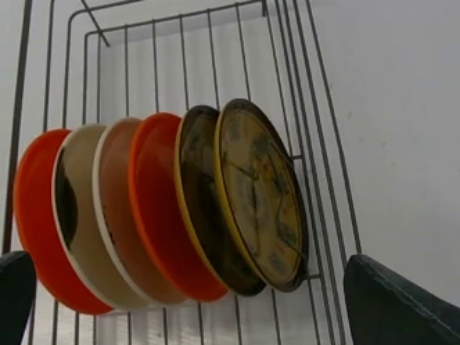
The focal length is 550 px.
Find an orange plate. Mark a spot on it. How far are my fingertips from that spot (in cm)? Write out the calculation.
Where the fingertips would meet: pixel (186, 265), depth ≈ 14.9 cm
Orange plate: pixel (33, 205), depth ≈ 38.5 cm
Ahead = object depth - fingertip depth = 38.5 - 14.9 = 23.6 cm
Right of the fingertips ≈ -11.7 cm
Down from the fingertips ≈ -1.2 cm
Straight-line distance = √(ahead² + right² + down²) = √(23.6² + (-11.7)² + (-1.2)²) = 26.4 cm
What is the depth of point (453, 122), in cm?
48.6
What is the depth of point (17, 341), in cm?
13.9
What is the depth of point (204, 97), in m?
0.548
